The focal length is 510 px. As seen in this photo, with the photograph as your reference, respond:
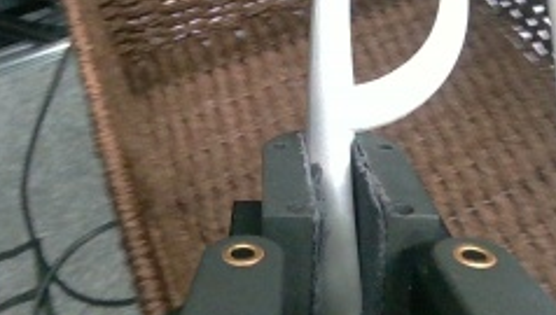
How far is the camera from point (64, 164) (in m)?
1.10

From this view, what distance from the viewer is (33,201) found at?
106.5 centimetres

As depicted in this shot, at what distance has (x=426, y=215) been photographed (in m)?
0.08

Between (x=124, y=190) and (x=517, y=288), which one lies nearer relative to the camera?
(x=517, y=288)

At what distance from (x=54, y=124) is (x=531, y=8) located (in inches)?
42.15

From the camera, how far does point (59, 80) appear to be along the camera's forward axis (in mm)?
1208

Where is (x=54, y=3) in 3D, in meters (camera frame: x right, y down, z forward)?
(-0.555, -0.384, 1.251)

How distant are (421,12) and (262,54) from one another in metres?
0.12

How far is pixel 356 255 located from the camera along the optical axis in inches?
3.64

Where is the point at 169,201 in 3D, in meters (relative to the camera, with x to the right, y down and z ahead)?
(-0.063, 0.026, 0.296)

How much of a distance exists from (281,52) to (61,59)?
3.475 ft

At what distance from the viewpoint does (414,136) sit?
0.31 m

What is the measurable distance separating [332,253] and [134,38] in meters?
0.27

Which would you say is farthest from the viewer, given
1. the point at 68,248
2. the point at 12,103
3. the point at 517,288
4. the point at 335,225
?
the point at 12,103

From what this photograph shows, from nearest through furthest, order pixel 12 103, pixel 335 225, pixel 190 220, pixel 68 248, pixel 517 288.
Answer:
pixel 517 288, pixel 335 225, pixel 190 220, pixel 68 248, pixel 12 103

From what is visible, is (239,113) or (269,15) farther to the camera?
(269,15)

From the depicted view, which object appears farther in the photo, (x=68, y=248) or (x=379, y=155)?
(x=68, y=248)

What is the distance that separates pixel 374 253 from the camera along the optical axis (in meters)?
0.08

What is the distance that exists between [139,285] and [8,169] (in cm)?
110.2

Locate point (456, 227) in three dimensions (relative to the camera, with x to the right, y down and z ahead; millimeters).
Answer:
(98, 38, 279)

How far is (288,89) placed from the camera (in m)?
0.33

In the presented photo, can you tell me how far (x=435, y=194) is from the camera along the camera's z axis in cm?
28.9
